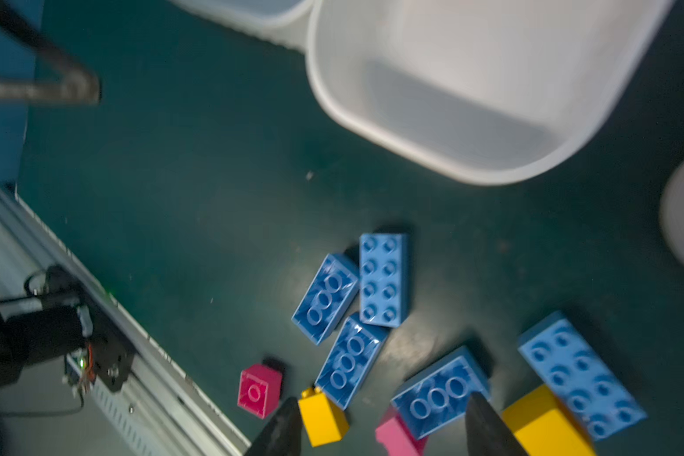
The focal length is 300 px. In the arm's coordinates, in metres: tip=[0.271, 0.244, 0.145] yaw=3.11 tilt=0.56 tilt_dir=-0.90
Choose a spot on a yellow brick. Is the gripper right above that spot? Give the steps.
Yellow brick: pixel (552, 437)
Going straight down, the gripper lands at: (442, 306)
Offset right in the image ≈ 0.069 m
Offset up in the image ≈ -0.060 m
Image right, in the arm's axes = (cos(yaw), sin(yaw)) = (cos(3.11), sin(3.11)) = (-1.000, 0.032)
Image up, in the arm's axes = (-sin(yaw), cos(yaw)) = (-0.032, -1.000)
Move = offset right × image right + offset up × image up = 0.069 × (-1.000, 0.032) + (-0.060) × (-0.032, -1.000) = (-0.067, 0.062) m
New position = tip + move = (0.271, 0.244) + (-0.067, 0.062) = (0.204, 0.306) m
Distance to move = √((-0.067)² + 0.062²) = 0.091 m
Lined up (within 0.02 m)? 0.091 ≥ 0.02, so no
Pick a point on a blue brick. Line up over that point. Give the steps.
Blue brick: pixel (564, 359)
Going straight down, the gripper lands at: (442, 306)
Offset right in the image ≈ 0.076 m
Offset up in the image ≈ -0.020 m
Image right, in the arm's axes = (cos(yaw), sin(yaw)) = (cos(3.11), sin(3.11)) = (-1.000, 0.032)
Image up, in the arm's axes = (-sin(yaw), cos(yaw)) = (-0.032, -1.000)
Move = offset right × image right + offset up × image up = 0.076 × (-1.000, 0.032) + (-0.020) × (-0.032, -1.000) = (-0.075, 0.022) m
New position = tip + move = (0.271, 0.244) + (-0.075, 0.022) = (0.196, 0.266) m
Distance to move = √((-0.075)² + 0.022²) = 0.078 m
Already lined up (within 0.02 m)? 0.078 ≥ 0.02, so no
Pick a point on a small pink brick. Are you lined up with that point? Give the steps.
Small pink brick: pixel (406, 448)
Going straight down, the gripper lands at: (442, 306)
Offset right in the image ≈ -0.019 m
Offset up in the image ≈ -0.089 m
Image right, in the arm's axes = (cos(yaw), sin(yaw)) = (cos(3.11), sin(3.11)) = (-1.000, 0.032)
Image up, in the arm's axes = (-sin(yaw), cos(yaw)) = (-0.032, -1.000)
Move = offset right × image right + offset up × image up = -0.019 × (-1.000, 0.032) + (-0.089) × (-0.032, -1.000) = (0.022, 0.088) m
New position = tip + move = (0.271, 0.244) + (0.022, 0.088) = (0.293, 0.332) m
Distance to move = √(0.022² + 0.088²) = 0.091 m
Lined up (within 0.02 m)? 0.091 ≥ 0.02, so no
